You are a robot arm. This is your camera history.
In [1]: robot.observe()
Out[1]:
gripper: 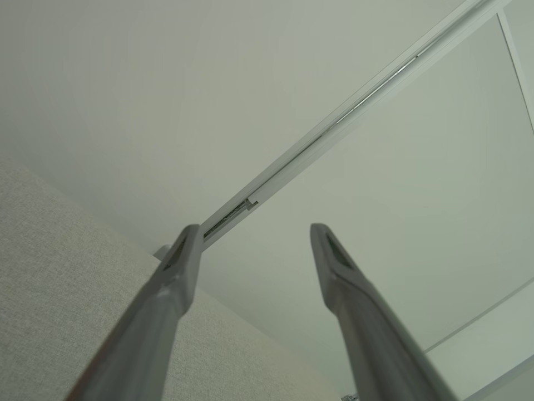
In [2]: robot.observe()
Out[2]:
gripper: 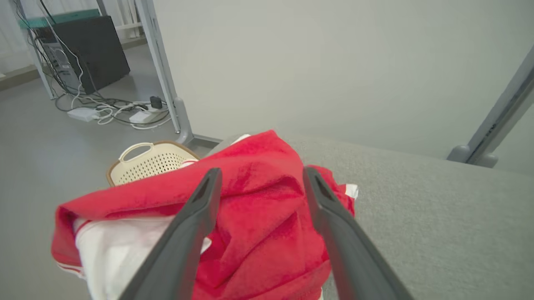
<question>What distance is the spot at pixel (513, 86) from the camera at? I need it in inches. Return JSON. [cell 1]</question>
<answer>{"result_in": 30.1}</answer>
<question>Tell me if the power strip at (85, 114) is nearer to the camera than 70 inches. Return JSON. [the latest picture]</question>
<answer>{"result": true}</answer>
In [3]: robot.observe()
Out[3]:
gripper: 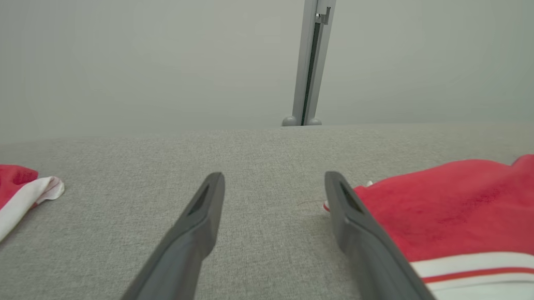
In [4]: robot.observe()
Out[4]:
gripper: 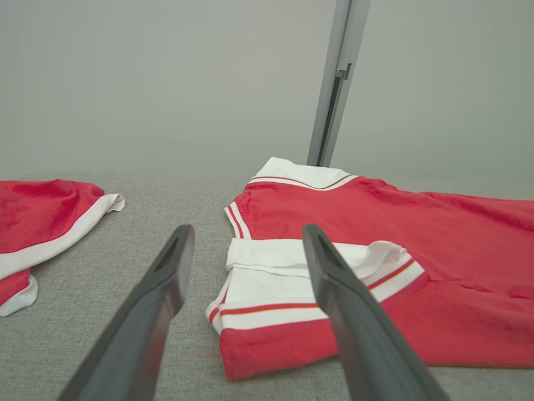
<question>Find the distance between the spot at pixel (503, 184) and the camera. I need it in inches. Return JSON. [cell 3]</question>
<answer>{"result_in": 7.0}</answer>
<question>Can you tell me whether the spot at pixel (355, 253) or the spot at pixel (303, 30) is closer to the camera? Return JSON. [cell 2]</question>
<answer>{"result": "spot at pixel (355, 253)"}</answer>
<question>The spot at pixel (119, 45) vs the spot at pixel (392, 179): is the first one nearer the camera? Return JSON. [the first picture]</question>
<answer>{"result": true}</answer>
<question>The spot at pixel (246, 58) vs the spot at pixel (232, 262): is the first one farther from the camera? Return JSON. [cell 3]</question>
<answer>{"result": true}</answer>
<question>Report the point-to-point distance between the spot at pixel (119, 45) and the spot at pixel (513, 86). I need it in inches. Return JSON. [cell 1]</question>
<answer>{"result_in": 40.5}</answer>
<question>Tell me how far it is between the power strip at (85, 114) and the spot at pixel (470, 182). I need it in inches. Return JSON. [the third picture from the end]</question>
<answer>{"result_in": 64.5}</answer>
